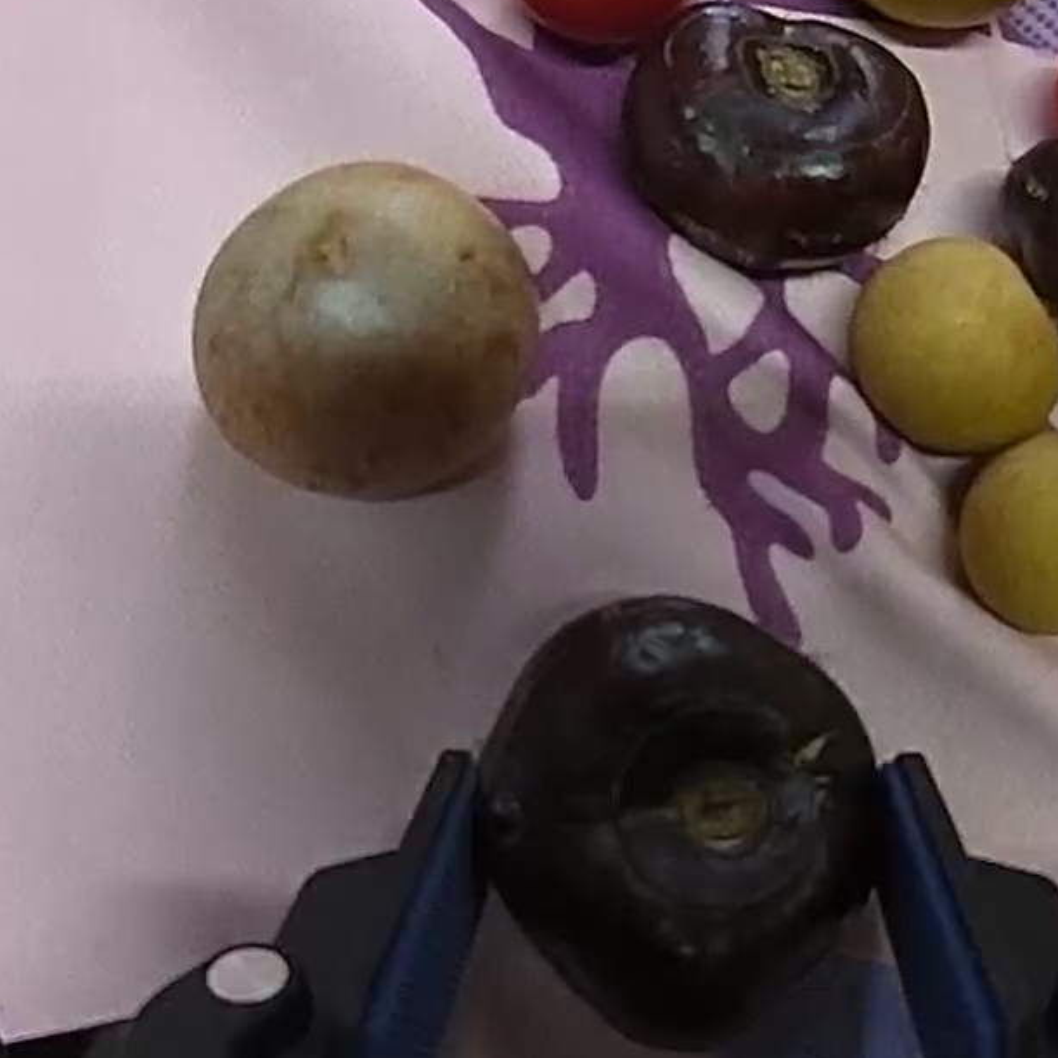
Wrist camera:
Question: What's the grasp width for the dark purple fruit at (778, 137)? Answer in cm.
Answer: 4.1

